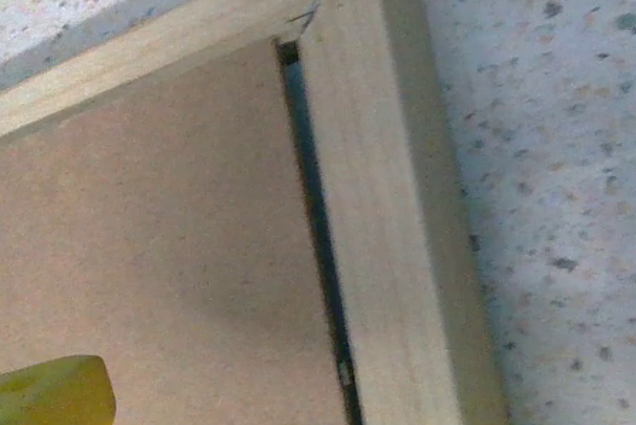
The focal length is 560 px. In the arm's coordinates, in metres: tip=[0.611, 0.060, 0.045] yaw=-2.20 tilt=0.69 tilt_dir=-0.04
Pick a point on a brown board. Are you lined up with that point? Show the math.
Brown board: pixel (134, 233)
Where the gripper would land if lowered vertically: (393, 376)
Offset right in the picture ≈ -0.060 m
Offset up in the picture ≈ 0.026 m
Picture right, in the arm's axes = (cos(yaw), sin(yaw)) = (cos(-2.20), sin(-2.20)) = (-0.589, -0.808)
Picture up, in the arm's axes = (-sin(yaw), cos(yaw)) = (0.808, -0.589)
Move = offset right · picture right + offset up · picture up = -0.060 · (-0.589, -0.808) + 0.026 · (0.808, -0.589) = (0.056, 0.033) m
Goal = tip + move = (0.611, 0.060) + (0.056, 0.033) = (0.667, 0.093) m
Length of the move = √(0.056² + 0.033²) = 0.065 m
Lined up (within 0.02 m)? 0.065 ≥ 0.02, so no
